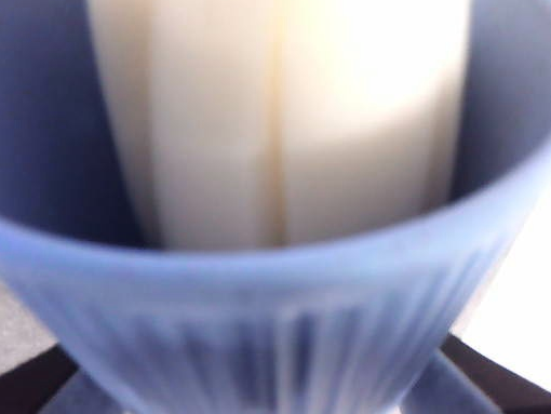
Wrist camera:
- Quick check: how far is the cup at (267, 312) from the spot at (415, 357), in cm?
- 3.4 centimetres
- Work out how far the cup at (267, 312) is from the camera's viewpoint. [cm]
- 5.2 centimetres
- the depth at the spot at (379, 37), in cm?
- 10.0 centimetres
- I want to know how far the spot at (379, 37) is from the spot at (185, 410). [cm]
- 7.9 centimetres
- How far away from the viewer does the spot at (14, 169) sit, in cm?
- 8.0 centimetres
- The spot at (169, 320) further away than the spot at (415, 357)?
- No
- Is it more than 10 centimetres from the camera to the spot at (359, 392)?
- No
